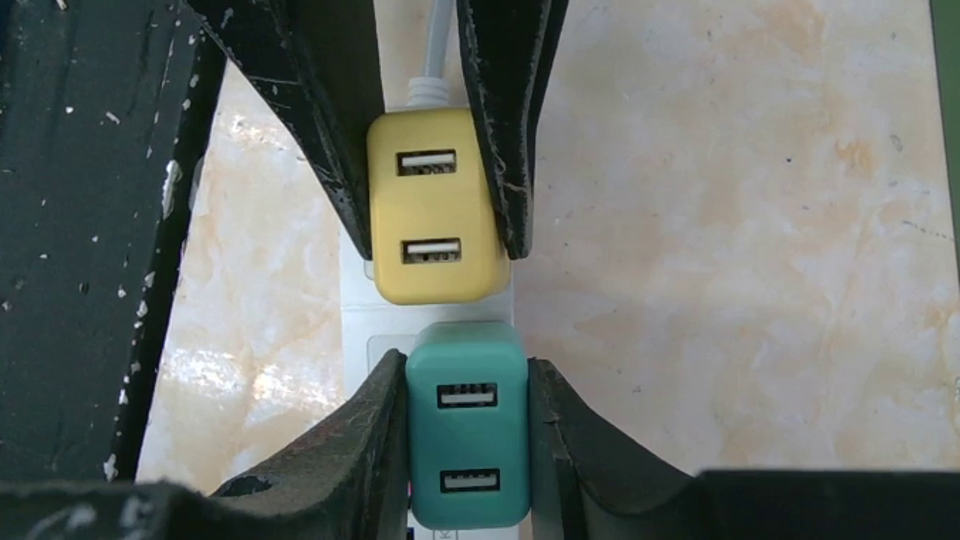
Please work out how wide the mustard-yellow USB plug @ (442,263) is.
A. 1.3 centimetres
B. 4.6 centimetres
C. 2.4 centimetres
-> C.
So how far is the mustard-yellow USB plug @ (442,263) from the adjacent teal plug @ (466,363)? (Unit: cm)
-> 2.1 centimetres
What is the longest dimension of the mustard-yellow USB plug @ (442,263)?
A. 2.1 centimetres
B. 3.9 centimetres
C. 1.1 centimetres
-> B.
